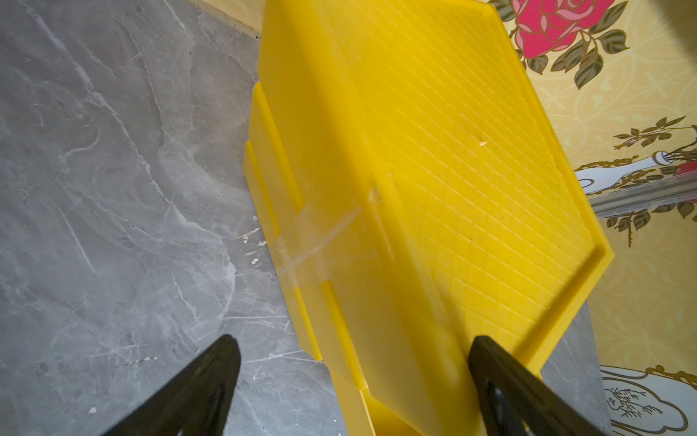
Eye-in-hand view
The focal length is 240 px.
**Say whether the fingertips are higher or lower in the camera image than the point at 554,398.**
Higher

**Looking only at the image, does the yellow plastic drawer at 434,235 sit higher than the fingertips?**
Yes

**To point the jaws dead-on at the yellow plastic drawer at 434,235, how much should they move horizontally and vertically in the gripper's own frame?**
37 millimetres right, 31 millimetres up

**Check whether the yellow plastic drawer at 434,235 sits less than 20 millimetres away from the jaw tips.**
No

